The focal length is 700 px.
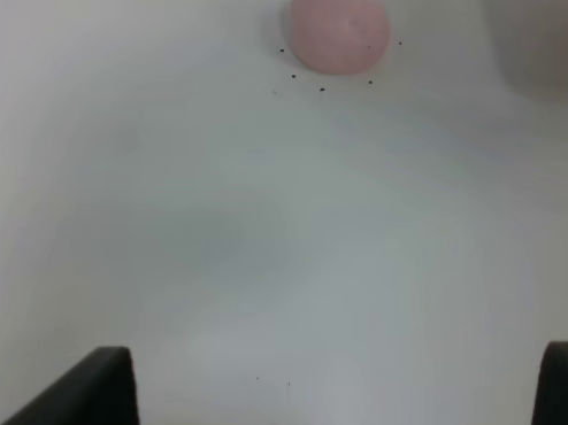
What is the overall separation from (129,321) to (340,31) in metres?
0.257

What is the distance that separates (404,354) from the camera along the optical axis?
37.8 cm

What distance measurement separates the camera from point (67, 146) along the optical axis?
0.466 meters

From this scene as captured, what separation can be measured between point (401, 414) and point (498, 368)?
59 millimetres

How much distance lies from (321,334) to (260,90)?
18.6 centimetres

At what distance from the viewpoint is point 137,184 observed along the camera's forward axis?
448mm

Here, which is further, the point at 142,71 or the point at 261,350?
the point at 142,71

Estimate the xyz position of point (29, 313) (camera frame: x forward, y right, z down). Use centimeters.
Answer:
(40.2, -14.3, 5.7)

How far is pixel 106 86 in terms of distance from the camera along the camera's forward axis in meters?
0.493

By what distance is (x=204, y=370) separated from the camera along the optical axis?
379 millimetres

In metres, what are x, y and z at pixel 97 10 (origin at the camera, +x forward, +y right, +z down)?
(0.536, -0.140, -0.151)

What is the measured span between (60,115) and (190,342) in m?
0.193

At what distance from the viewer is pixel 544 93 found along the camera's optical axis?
47.3cm

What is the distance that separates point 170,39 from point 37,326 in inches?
9.06

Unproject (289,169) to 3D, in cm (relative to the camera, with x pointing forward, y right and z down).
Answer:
(44.8, 0.3, -2.8)

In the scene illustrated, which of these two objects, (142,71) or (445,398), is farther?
(142,71)

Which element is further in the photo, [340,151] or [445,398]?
[340,151]

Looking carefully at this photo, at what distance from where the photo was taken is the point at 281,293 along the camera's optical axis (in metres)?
0.401

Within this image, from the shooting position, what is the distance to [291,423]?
361 millimetres

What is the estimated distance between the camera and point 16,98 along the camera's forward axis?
49.1 centimetres
